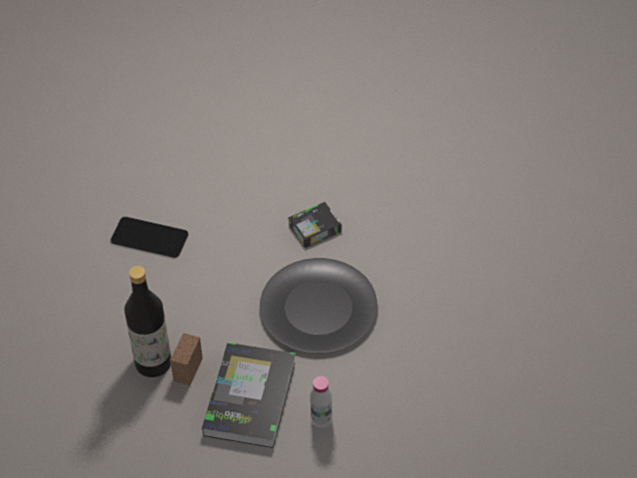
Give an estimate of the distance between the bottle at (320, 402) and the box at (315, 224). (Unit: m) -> 0.50 m
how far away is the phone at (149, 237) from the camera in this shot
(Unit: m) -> 3.10 m
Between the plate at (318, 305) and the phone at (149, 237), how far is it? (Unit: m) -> 0.41 m
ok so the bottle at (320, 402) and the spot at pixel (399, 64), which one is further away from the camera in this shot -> the spot at pixel (399, 64)
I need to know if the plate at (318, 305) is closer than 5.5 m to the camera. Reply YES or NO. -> YES
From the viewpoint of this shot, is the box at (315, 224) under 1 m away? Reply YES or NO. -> NO
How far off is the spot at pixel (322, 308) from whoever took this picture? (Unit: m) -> 2.98 m
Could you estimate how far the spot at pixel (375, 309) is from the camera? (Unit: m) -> 2.96 m
